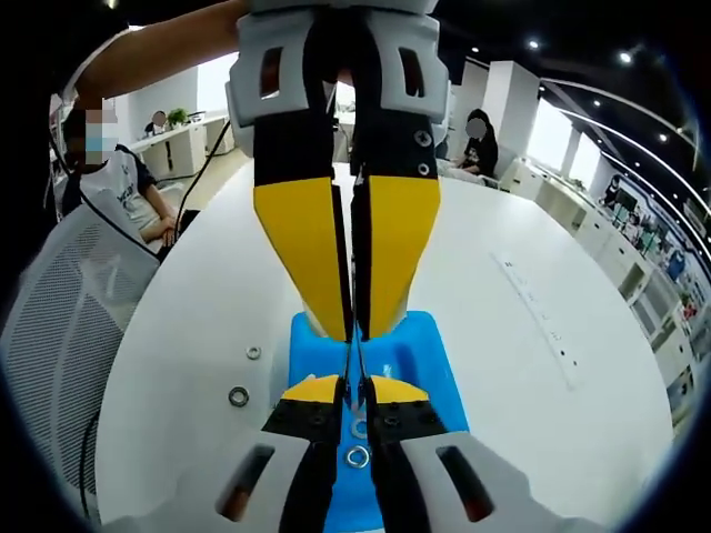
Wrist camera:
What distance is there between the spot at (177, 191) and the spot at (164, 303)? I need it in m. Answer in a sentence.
The vector from the spot at (177, 191) to the spot at (164, 303) has a length of 0.925 m.

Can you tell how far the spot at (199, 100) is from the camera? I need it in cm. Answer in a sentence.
The range from the camera to the spot at (199, 100) is 280.4 cm.

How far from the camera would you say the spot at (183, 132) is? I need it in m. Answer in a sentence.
The spot at (183, 132) is at a depth of 2.057 m.

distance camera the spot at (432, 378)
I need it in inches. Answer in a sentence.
The camera is separated from the spot at (432, 378) by 6.9 in.

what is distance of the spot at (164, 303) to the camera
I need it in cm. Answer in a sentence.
The distance between the lens and the spot at (164, 303) is 22.0 cm.

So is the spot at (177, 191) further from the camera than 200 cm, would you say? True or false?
False

